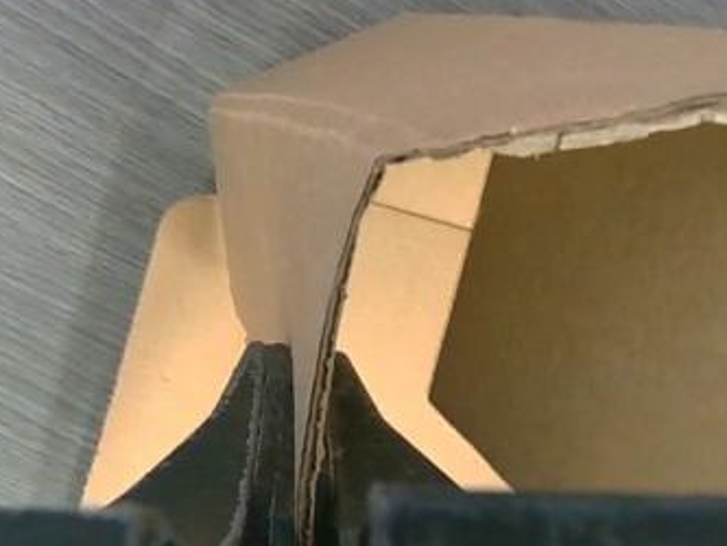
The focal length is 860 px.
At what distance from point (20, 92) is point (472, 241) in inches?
6.04

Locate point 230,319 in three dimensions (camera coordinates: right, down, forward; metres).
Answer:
(-0.046, 0.016, 0.292)

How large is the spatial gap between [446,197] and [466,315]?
1.56 inches

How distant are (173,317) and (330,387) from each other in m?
0.184

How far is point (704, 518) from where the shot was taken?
0.035 m

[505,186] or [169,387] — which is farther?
[169,387]

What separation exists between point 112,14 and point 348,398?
198mm

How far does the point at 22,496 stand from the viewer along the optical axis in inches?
11.68

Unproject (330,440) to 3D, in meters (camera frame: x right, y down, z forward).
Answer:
(-0.004, 0.019, 0.098)

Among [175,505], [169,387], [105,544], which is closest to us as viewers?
[105,544]

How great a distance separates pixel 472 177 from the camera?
282 mm

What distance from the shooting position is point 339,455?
0.093 m

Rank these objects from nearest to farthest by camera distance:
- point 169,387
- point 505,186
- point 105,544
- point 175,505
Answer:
point 105,544 < point 175,505 < point 505,186 < point 169,387

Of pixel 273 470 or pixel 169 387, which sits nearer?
pixel 273 470

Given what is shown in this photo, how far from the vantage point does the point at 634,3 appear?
0.300m

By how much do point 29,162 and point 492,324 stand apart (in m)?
0.157

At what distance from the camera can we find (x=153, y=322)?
0.289 meters

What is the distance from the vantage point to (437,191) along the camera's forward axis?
283 mm

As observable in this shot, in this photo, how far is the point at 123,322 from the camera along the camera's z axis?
29.0 cm

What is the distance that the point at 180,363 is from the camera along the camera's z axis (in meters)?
0.293

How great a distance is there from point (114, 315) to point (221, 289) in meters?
0.038

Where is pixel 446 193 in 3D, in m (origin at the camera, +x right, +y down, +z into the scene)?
(0.027, -0.026, 0.284)
